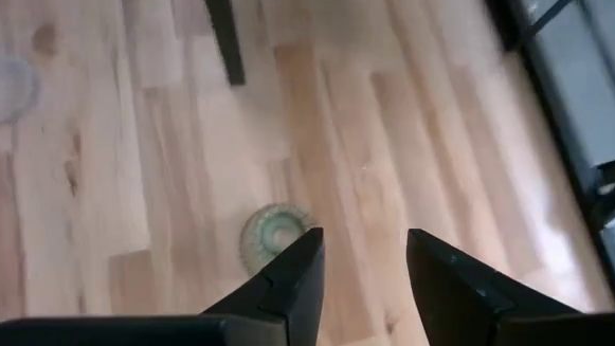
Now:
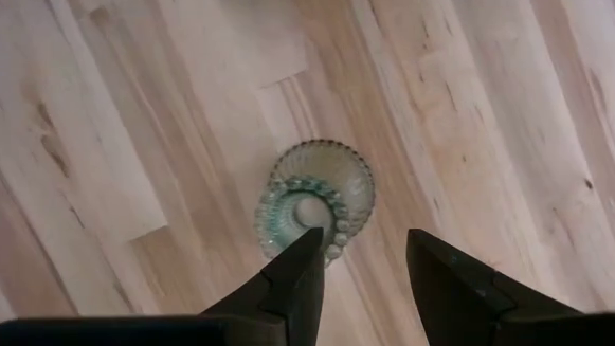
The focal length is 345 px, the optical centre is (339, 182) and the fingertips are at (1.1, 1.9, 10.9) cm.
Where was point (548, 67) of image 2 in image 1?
[440, 189]
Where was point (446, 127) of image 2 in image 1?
[375, 215]
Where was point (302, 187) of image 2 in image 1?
[287, 211]
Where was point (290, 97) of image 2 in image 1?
[272, 173]
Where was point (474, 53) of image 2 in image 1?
[397, 171]
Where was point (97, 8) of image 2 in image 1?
[151, 87]
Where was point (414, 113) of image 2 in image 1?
[355, 201]
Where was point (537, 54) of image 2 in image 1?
[434, 180]
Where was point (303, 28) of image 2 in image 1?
[291, 131]
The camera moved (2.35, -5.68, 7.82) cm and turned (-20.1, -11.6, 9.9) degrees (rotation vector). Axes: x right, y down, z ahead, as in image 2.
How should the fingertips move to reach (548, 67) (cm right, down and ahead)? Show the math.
Same point in image 1: (440, 189)
Lens distortion: small
Corrected for the turn = (440, 189) rotated by (20.1, 11.6, -9.9) degrees = (521, 31)
Parallax in y = 31 - 67 = -36 px
Pixels from centre = 31 - 182 = -151 px
Depth = (focal length * move down - pixels from centre * move ahead) / parallax = (345 * (-5.68) - (-151) * 7.82) / (-36) = (-1959.6 - (-1180.82)) / (-36) = -778.78 / (-36) = 21.6 cm
Right of the camera: about 13.2 cm
Down from the camera: about -7.4 cm
Offset = (right, down, depth) - fingertips = (13.2, -7.4, 21.6) - (1.1, 1.9, 10.9) = (12.1, -9.3, 10.7) cm
Would the fingertips close on that exact spot? no
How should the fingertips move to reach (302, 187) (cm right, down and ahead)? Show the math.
Same point in image 1: (287, 211)
Lens distortion: small
Corrected for the turn = (287, 211) rotated by (20.1, 11.6, -9.9) degrees = (352, 91)
Parallax in y = 91 - 187 = -96 px
Pixels from centre = 91 - 182 = -91 px
Depth = (focal length * move down - pixels from centre * move ahead) / parallax = (345 * (-5.68) - (-91) * 7.82) / (-96) = (-1959.6 - (-711.62)) / (-96) = -1247.98 / (-96) = 13.0 cm
Right of the camera = (x - centre x) * depth / focal length = (302 - 339) * 13.0 / 345 = -1.4 cm
Down from the camera = (y - centre y) * depth / focal length = (187 - 182) * 13.0 / 345 = 0.2 cm
Offset = (right, down, depth) - fingertips = (-1.4, 0.2, 13.0) - (1.1, 1.9, 10.9) = (-2.5, -1.7, 2.1) cm
Would the fingertips close on that exact spot? no
